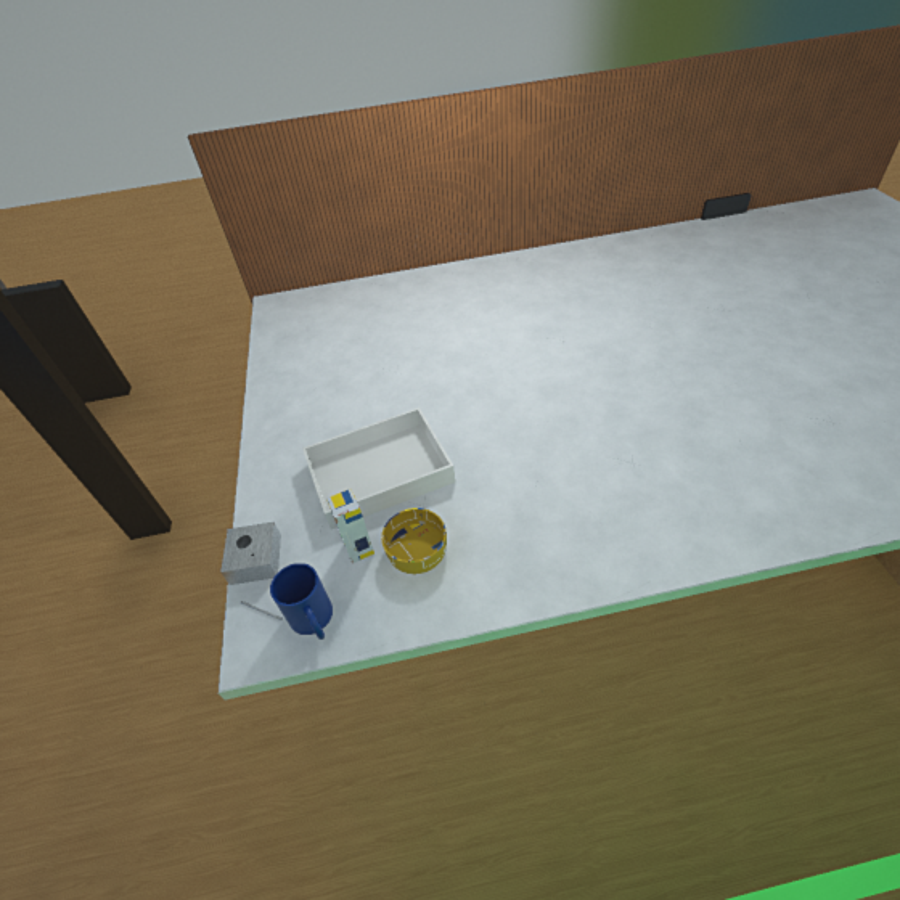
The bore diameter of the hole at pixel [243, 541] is 0.026 metres.
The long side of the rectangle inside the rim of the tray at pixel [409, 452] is 0.220 metres.
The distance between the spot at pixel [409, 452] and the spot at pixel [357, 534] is 0.239 metres.
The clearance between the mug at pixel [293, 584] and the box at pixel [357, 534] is 0.066 metres.
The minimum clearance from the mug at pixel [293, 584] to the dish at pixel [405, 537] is 0.105 metres.
